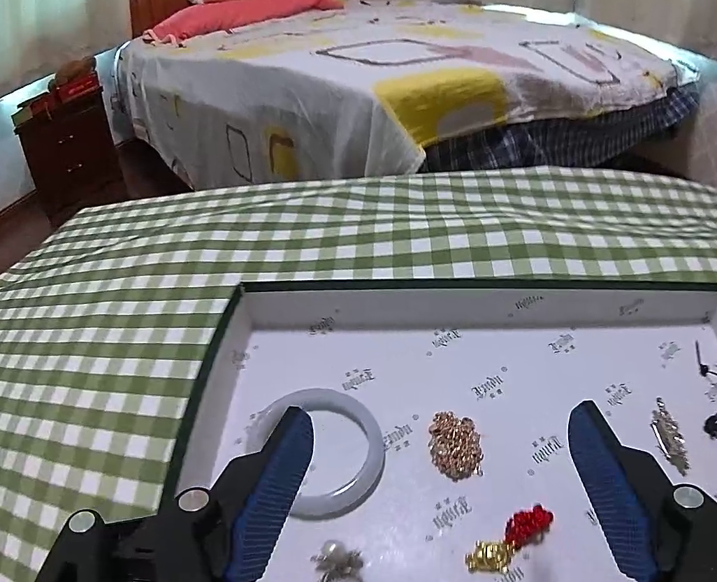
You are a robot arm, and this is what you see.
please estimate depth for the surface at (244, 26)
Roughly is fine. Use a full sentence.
The surface at (244, 26) sits 155 cm from the camera.
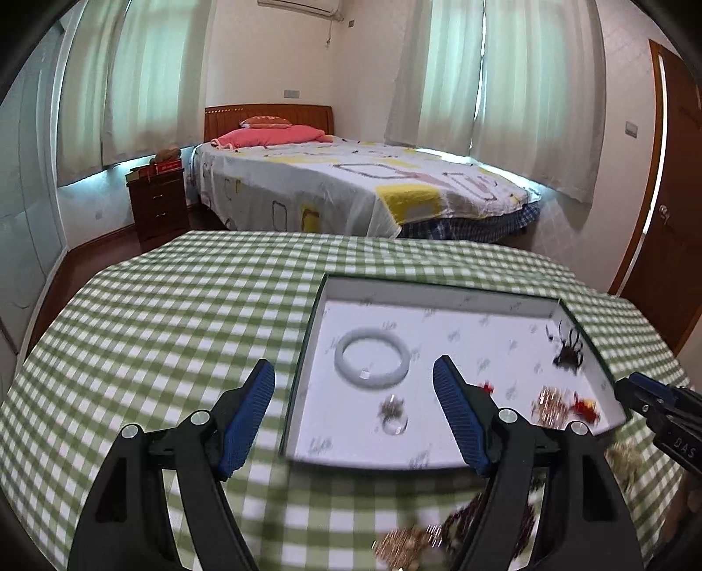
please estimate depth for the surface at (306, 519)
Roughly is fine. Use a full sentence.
The surface at (306, 519) sits 12 cm from the camera.
